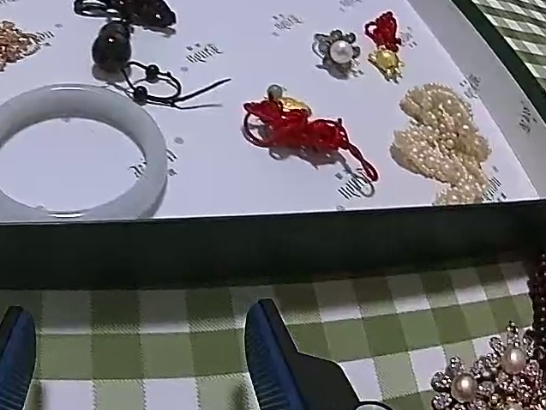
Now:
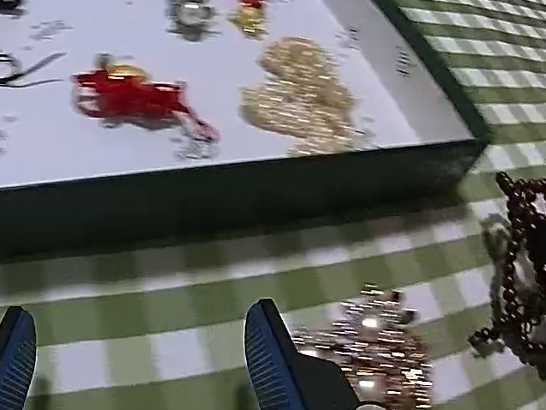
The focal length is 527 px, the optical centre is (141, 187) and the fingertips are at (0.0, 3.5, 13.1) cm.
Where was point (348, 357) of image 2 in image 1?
[493, 387]
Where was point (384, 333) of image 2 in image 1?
[524, 366]
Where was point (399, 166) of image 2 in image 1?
[527, 217]
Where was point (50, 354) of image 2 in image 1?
[235, 382]
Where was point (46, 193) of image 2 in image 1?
[238, 226]
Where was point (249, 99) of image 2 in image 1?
[401, 141]
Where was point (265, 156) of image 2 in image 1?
[424, 202]
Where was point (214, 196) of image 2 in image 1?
[380, 236]
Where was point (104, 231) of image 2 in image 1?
[285, 264]
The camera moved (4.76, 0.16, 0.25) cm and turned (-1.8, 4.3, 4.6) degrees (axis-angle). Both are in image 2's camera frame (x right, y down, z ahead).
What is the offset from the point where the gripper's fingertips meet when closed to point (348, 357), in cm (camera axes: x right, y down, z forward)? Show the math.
Match in image 1: (493, 387)
Lens distortion: too large to triangulate
Depth by eye: about 13.8 cm
Right of the camera: about 6.0 cm
Down from the camera: about 4.9 cm
From the fingertips = (right, down, depth) - fingertips = (6.0, 4.9, 13.8) - (0.0, 3.5, 13.1) = (6.0, 1.4, 0.7) cm
Between the fingers? no
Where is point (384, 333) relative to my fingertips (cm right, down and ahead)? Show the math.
Match in image 1: (524, 366)
Lens distortion: too large to triangulate
Depth by eye: about 14.1 cm
Right of the camera: about 7.3 cm
Down from the camera: about 4.3 cm
From the fingertips = (right, down, depth) - fingertips = (7.3, 4.3, 14.1) - (0.0, 3.5, 13.1) = (7.3, 0.8, 1.0) cm
Between the fingers? no
